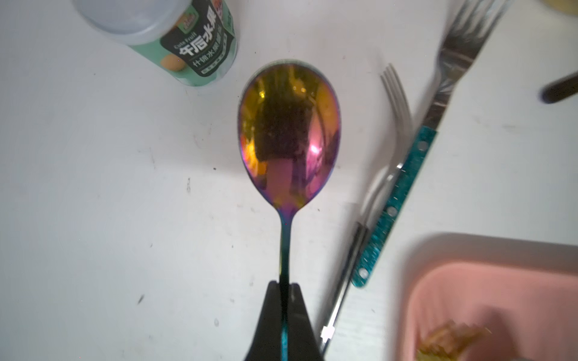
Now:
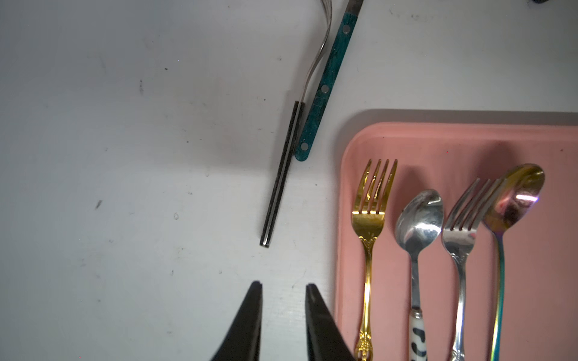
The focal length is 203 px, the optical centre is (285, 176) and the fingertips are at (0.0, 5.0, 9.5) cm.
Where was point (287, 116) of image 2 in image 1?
[344, 233]
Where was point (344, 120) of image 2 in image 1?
[412, 242]
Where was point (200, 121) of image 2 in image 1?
[247, 226]
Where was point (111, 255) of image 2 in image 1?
[150, 351]
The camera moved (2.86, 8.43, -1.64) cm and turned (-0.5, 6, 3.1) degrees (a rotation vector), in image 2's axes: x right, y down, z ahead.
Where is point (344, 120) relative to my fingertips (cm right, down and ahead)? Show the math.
Same point in image 1: (412, 242)
Lens distortion: small
Corrected for the turn = (412, 242) rotated by (0.5, -6, -3.1) degrees = (387, 230)
Parallax in y = 230 - 120 = 110 px
Pixels from centre = 230 - 176 = 54 px
Depth = (focal length × move down - pixels from centre × move ahead) / parallax = (203 × 8.43 - 54 × (-1.64)) / 110 = (1711.29 - (-88.56)) / 110 = 1799.85 / 110 = 16.4 cm
Right of the camera ≈ 4.8 cm
Down from the camera ≈ -4.3 cm
Offset = (right, down, depth) - fingertips = (4.8, -4.3, 16.4) - (0.0, 5.0, 9.5) = (4.8, -9.3, 6.9) cm
If I closed now, would that point be between the fingertips? no
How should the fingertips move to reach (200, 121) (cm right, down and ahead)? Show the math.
Same point in image 1: (247, 226)
Lens distortion: small
Corrected for the turn = (247, 226) rotated by (0.5, -6, -3.1) degrees = (227, 228)
Parallax in y = 228 - 121 = 107 px
Pixels from centre = 228 - 176 = 52 px
Depth = (focal length × move down - pixels from centre × move ahead) / parallax = (203 × 8.43 - 52 × (-1.64)) / 107 = (1711.29 - (-85.28)) / 107 = 1796.57 / 107 = 16.8 cm
Right of the camera ≈ -7.1 cm
Down from the camera ≈ -4.3 cm
Offset = (right, down, depth) - fingertips = (-7.1, -4.3, 16.8) - (0.0, 5.0, 9.5) = (-7.1, -9.3, 7.3) cm
If I closed now, would that point be between the fingertips? no
